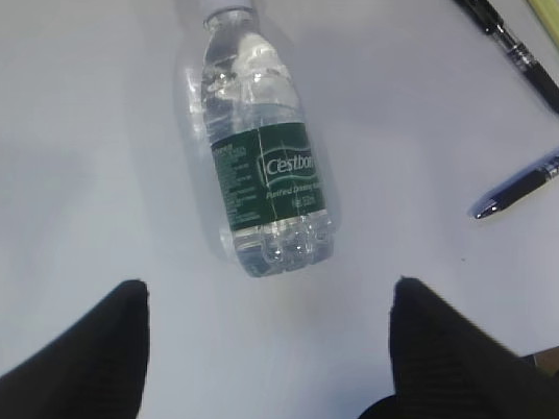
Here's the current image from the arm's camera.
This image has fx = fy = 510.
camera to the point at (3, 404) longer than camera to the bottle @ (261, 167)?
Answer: Nope.
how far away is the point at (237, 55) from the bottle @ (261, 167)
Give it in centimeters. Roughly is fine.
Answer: About 7 centimeters.
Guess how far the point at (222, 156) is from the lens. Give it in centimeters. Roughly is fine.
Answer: About 29 centimeters.
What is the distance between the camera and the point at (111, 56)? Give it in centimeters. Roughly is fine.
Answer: About 33 centimeters.
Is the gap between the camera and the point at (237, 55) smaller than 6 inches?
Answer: Nope.
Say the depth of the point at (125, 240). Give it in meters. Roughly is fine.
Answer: About 0.33 meters.
